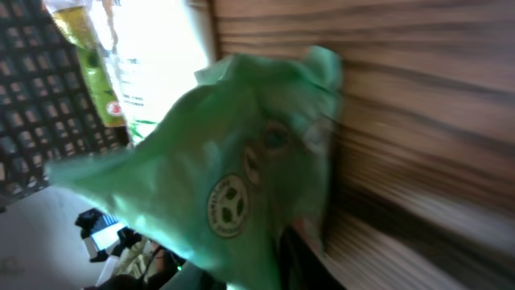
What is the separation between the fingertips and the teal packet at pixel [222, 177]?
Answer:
1.4 in
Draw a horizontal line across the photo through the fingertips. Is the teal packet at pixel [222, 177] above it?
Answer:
yes
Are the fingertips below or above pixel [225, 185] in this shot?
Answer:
below
